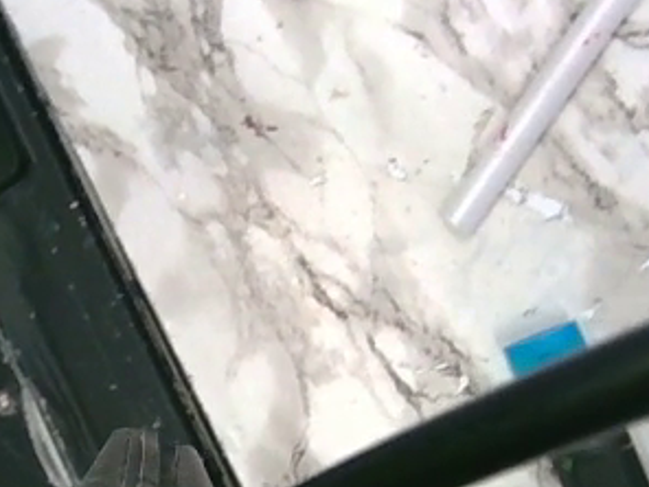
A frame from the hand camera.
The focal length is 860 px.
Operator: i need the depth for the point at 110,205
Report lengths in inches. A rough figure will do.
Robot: Depth: 14 in.
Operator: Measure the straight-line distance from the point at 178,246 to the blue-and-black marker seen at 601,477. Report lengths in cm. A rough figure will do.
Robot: I get 18 cm.
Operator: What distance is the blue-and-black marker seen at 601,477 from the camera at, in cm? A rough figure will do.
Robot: It's roughly 30 cm from the lens.
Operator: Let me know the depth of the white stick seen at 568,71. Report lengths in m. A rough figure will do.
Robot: About 0.32 m from the camera.
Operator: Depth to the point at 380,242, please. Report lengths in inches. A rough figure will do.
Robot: I'd estimate 13 in.
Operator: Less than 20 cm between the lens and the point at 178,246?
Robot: No.
